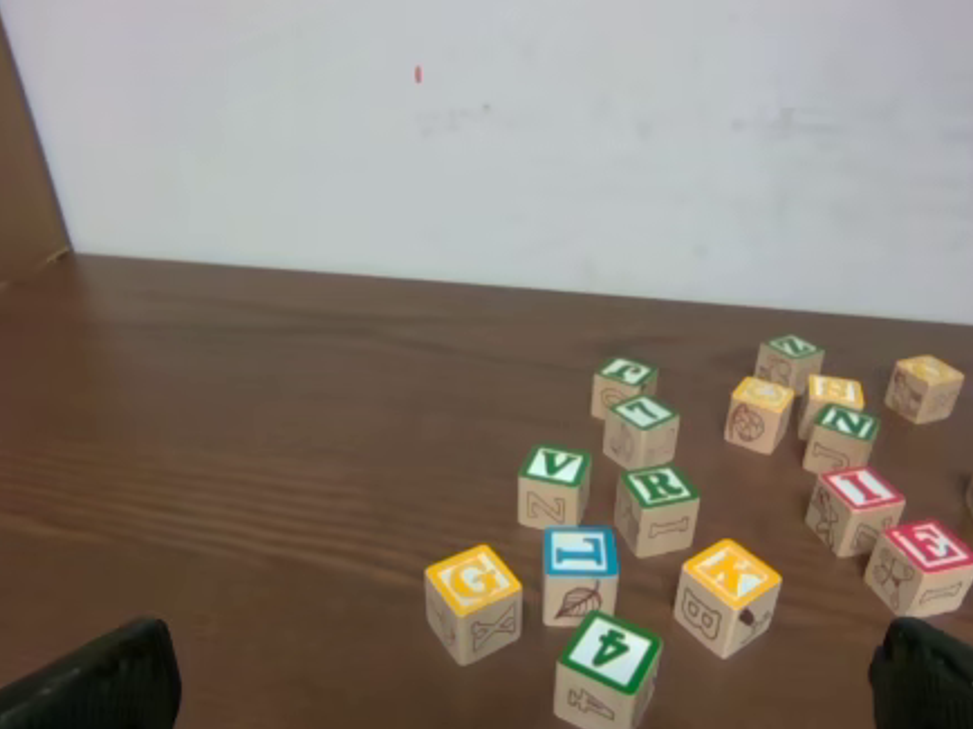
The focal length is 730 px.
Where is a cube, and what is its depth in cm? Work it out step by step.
Location: (606, 671)
Edges: (580, 728), (633, 624)
Apparent span = sqrt((633 - 580)^2 + (728 - 624)^2) = 117 px
True span: about 4.2 cm
Depth = focal length * true span / apparent span = 730 * 4.2 / 117 = 26.2 cm
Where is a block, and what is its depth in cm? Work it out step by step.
Location: (729, 584)
Edges: (685, 567), (766, 627)
Apparent span = sqrt((766 - 685)^2 + (627 - 567)^2) = 101 px
True span: about 4.2 cm
Depth = focal length * true span / apparent span = 730 * 4.2 / 101 = 30.4 cm
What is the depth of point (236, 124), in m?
0.597
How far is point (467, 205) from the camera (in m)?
0.599
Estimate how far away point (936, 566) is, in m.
0.302
